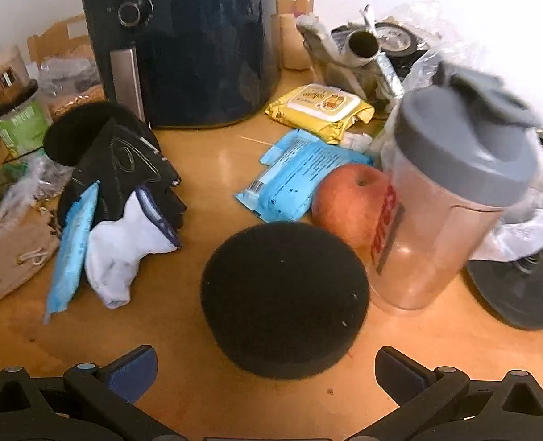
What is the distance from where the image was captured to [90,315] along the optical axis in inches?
10.72

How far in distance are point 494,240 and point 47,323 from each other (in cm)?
40.6

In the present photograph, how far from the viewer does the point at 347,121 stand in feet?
1.304

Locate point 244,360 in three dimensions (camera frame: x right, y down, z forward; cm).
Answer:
(-1.9, 9.8, 22.0)

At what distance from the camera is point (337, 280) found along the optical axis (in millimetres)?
245

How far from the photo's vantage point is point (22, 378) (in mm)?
64

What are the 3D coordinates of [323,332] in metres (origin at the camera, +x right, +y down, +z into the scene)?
(0.036, 0.076, 0.218)

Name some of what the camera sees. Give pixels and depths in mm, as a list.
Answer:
- air fryer (187, 38): 352 mm
- apple (350, 204): 284 mm
- black sponge (285, 299): 236 mm

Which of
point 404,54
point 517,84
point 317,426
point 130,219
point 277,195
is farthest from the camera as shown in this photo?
point 517,84

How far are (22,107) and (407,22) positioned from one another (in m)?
0.638

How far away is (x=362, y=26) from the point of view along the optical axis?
442 millimetres

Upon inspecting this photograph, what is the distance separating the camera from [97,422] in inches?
2.32

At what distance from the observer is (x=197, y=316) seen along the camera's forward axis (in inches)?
10.78

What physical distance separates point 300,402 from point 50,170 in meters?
0.426

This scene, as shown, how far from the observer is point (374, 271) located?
0.263m

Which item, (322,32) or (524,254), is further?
(322,32)

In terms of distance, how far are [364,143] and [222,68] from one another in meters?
0.202

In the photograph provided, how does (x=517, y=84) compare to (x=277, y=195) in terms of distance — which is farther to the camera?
(x=517, y=84)
